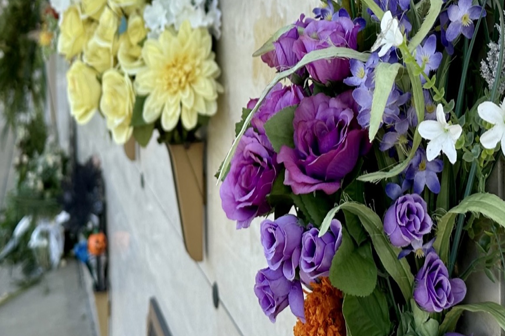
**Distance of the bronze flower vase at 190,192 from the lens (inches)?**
Depth: 64.0 inches.

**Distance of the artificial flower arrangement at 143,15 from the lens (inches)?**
Depth: 60.7 inches.

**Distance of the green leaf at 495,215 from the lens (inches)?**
Depth: 34.9 inches.

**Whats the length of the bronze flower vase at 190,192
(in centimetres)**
About 17.2 centimetres, I think.

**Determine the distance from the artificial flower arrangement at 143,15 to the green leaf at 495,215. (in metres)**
I get 0.761 metres.

